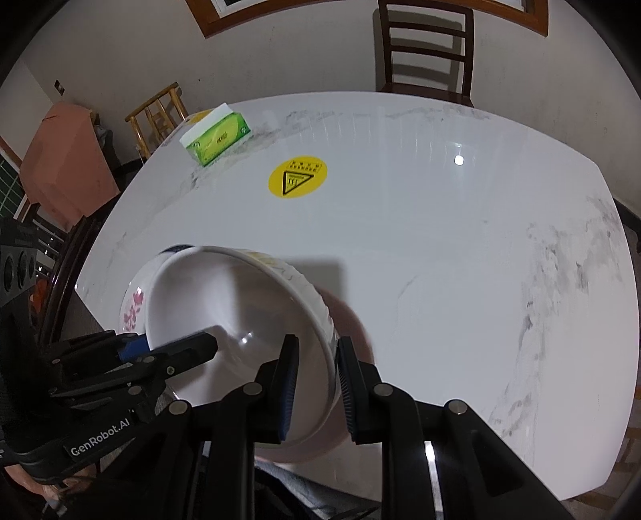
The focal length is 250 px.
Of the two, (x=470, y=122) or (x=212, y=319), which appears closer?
(x=212, y=319)

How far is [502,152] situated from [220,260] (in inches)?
18.88

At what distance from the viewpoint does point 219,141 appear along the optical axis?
432mm

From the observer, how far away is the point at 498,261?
0.794ft

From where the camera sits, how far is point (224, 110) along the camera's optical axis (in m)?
0.414

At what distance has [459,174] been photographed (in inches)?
12.02

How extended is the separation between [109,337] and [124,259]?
0.400 meters

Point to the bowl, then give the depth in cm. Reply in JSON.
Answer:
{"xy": [224, 304], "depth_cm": 15.4}

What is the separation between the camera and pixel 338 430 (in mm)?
148

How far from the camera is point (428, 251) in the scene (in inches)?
10.63

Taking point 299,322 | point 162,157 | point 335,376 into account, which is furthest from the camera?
point 162,157

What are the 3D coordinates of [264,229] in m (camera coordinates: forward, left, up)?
(0.338, 0.073, 0.067)

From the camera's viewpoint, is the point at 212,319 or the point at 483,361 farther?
the point at 483,361

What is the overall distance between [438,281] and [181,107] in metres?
1.540

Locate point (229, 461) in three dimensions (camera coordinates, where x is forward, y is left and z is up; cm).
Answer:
(4.6, 2.2, -4.6)

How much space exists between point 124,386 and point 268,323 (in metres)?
0.098

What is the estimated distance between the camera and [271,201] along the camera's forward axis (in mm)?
359

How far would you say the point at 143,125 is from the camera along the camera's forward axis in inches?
48.38
